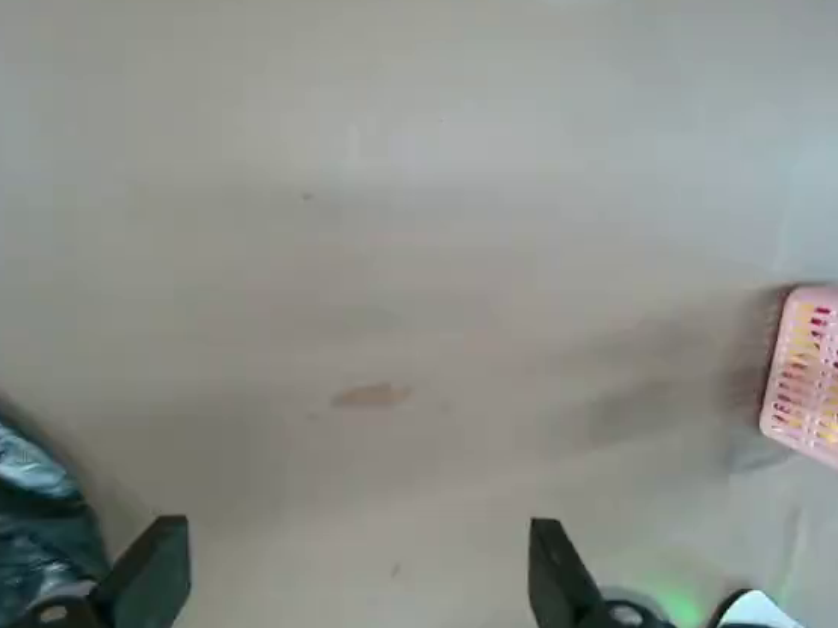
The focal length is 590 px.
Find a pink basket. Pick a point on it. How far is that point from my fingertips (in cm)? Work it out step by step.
Where the fingertips would meet: pixel (362, 527), depth ≈ 15.6 cm
Pink basket: pixel (825, 340), depth ≈ 77.7 cm
Ahead = object depth − fingertip depth = 77.7 − 15.6 = 62.1 cm
Right of the fingertips ≈ 58.6 cm
Down from the fingertips ≈ -4.6 cm
Total distance = √(ahead² + right² + down²) = √(62.1² + 58.6² + (-4.6)²) = 85.5 cm
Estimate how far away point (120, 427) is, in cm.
45.8
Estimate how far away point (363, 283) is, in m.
0.52
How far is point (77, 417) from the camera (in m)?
0.44
